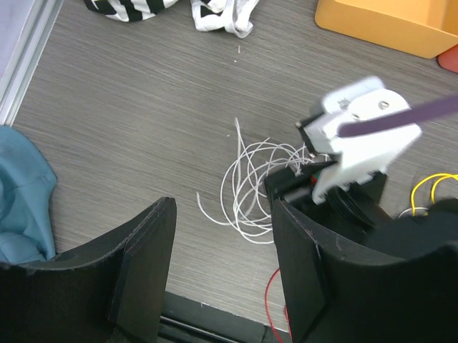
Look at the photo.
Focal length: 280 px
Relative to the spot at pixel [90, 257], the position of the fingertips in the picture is higher.
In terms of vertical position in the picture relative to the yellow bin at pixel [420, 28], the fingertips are further down.
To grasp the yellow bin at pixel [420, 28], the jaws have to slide right.
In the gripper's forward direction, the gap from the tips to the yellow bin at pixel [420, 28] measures 10in.
